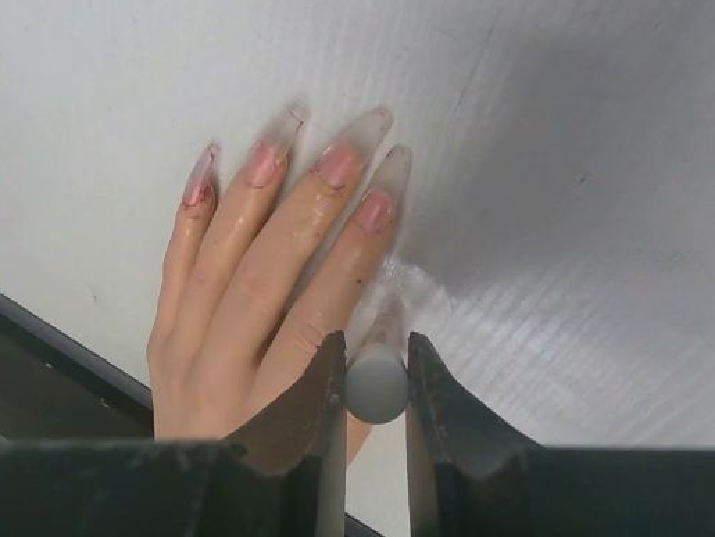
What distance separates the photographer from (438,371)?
110 mm

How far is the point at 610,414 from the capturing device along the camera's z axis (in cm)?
15.1

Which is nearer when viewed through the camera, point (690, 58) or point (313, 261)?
point (690, 58)

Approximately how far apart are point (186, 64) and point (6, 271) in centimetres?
17.8

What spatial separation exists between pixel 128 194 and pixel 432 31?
0.127 meters

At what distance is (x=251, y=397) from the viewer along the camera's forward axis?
17.3cm

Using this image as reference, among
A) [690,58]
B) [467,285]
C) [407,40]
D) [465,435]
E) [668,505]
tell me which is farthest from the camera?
[467,285]

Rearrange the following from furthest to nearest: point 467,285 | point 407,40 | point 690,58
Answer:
point 467,285 → point 407,40 → point 690,58

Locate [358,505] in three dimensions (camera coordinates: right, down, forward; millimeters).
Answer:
(1, 106, 238)

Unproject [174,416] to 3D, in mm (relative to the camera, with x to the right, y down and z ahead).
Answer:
(-65, 53, 195)

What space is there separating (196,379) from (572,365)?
0.385 ft

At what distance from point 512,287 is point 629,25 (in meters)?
0.068

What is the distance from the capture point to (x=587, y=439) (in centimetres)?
16.0

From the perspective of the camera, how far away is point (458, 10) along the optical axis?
11.5 centimetres

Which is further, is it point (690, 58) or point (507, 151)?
point (507, 151)

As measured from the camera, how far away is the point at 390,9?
12.1 cm

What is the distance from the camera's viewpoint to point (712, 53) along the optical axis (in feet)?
0.322

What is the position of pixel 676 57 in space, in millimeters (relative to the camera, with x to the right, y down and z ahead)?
(61, -41, 101)

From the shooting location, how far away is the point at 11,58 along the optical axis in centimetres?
18.6

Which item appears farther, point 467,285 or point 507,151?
point 467,285

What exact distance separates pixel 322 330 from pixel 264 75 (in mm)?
71

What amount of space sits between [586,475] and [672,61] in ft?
0.326

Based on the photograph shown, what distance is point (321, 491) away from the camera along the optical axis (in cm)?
6.4
